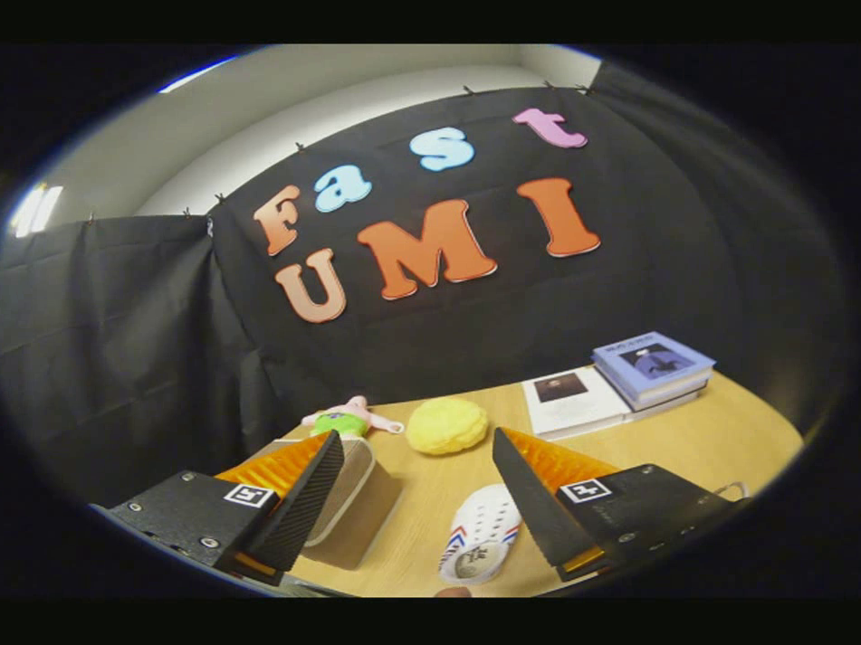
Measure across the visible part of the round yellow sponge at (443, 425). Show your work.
Physical size ≈ 14.8 cm
Edge pixels: (405, 429), (487, 421)
Size in the image = sqrt((487 - 405)^2 + (429 - 421)^2) = 82 px
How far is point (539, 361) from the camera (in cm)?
82.6
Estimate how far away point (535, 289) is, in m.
0.772
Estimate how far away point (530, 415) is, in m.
0.519
